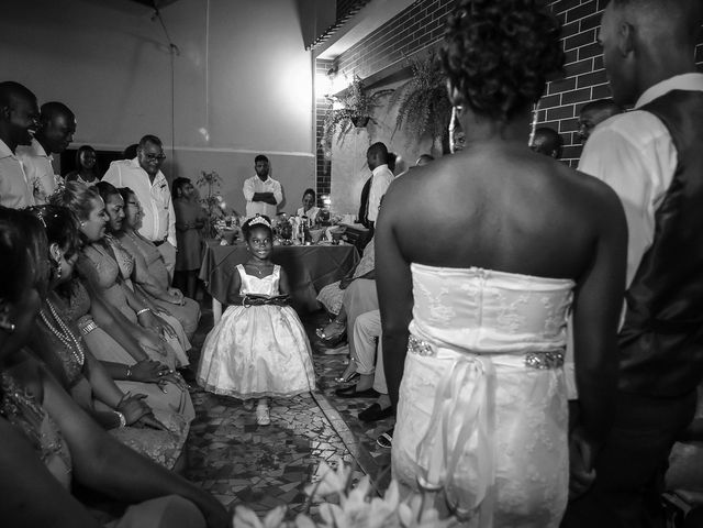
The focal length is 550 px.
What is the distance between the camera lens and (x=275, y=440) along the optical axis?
3.24 m

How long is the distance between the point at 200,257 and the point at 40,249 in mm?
5917

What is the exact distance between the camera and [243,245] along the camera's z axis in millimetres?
5359

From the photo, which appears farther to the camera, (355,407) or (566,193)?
(355,407)

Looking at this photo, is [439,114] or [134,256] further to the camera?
[439,114]

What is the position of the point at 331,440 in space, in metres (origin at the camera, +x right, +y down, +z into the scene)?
(-0.12, 1.05, 3.25)

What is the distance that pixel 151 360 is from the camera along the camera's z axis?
2.78 meters

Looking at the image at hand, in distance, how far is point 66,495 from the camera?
1042 millimetres

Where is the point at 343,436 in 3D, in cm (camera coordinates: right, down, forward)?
(-5, 104, 330)

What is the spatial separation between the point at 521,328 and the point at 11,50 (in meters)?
9.39

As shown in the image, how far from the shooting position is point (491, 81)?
3.42 feet

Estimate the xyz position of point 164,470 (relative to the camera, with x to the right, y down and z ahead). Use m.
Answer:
(-0.50, 0.55, 1.45)

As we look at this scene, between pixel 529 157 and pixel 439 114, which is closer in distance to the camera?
pixel 529 157

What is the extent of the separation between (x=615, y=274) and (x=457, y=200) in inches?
14.1

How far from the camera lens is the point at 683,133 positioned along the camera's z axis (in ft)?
4.22

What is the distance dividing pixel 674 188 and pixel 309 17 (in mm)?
9958

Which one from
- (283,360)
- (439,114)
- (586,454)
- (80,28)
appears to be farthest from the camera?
(80,28)

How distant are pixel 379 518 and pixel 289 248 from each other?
4929 mm

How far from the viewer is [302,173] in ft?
33.7

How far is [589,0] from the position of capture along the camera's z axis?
3676mm

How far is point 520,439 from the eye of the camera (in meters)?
1.11

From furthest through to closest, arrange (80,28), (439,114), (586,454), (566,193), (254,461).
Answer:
(80,28) > (439,114) > (254,461) > (586,454) > (566,193)

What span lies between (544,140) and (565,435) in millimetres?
2949
